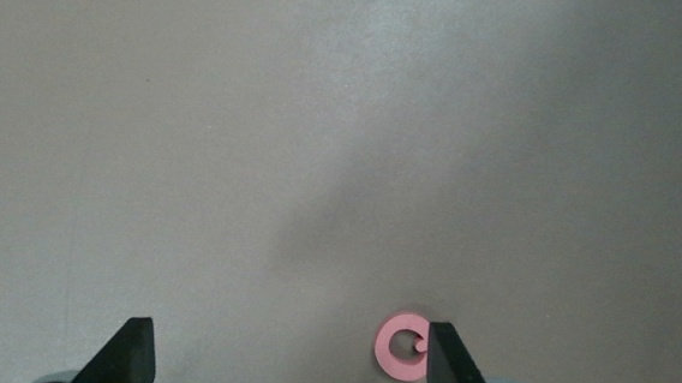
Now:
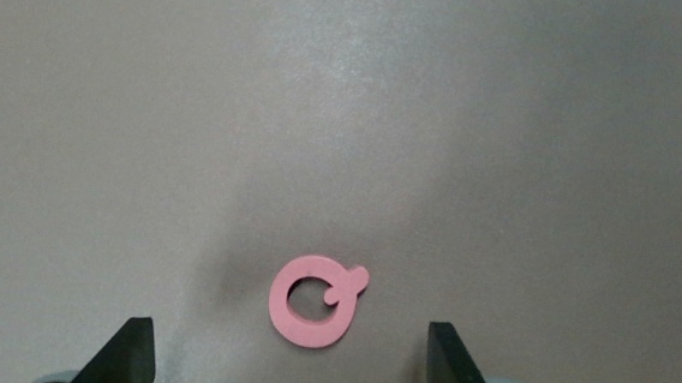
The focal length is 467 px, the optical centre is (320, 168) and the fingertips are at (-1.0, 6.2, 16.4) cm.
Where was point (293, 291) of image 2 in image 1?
[393, 338]
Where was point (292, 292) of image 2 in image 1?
[392, 339]
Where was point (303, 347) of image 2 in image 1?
[392, 378]
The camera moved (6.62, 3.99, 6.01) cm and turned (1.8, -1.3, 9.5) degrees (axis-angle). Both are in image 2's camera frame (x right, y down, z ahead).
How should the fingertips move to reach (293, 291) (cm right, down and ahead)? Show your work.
Same point in image 1: (393, 338)
Lens distortion: small
With the camera's turn undone = (393, 338) rotated by (-1.8, 1.3, -9.5) degrees = (434, 340)
Disparity in x = 434 − 293 = 141 px
Pixels from centre = 434 − 320 = 114 px
Depth = (focal length × move right − pixels from centre × move ahead) ÷ disparity = (467 × 6.62 − 114 × 6.01) ÷ 141 = (3091.54 − 685.14) ÷ 141 = 2406.4 ÷ 141 = 17.1 cm
Right of the camera = (x − centre x) × depth ÷ focal length = (293 − 320) × 17.1 ÷ 467 = -1.0 cm
Down from the camera = (y − centre y) × depth ÷ focal length = (291 − 168) × 17.1 ÷ 467 = 4.5 cm
Offset = (right, down, depth) − fingertips = (-1.0, 4.5, 17.1) − (-1.0, 6.2, 16.4) = (0.0, -1.7, 0.7) cm
Would the fingertips close on that exact spot? maybe
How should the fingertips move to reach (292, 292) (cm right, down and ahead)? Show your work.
Same point in image 1: (392, 339)
Lens distortion: small
With the camera's turn undone = (392, 339) rotated by (-1.8, 1.3, -9.5) degrees = (433, 341)
Disparity in x = 433 − 292 = 141 px
Pixels from centre = 433 − 320 = 113 px
Depth = (focal length × move right − pixels from centre × move ahead) ÷ disparity = (467 × 6.62 − 113 × 6.01) ÷ 141 = (3091.54 − 679.13) ÷ 141 = 2412.41 ÷ 141 = 17.1 cm
Right of the camera = (x − centre x) × depth ÷ focal length = (292 − 320) × 17.1 ÷ 467 = -1.0 cm
Down from the camera = (y − centre y) × depth ÷ focal length = (292 − 168) × 17.1 ÷ 467 = 4.5 cm
Offset = (right, down, depth) − fingertips = (-1.0, 4.5, 17.1) − (-1.0, 6.2, 16.4) = (0.0, -1.7, 0.7) cm
Would the fingertips close on that exact spot? maybe
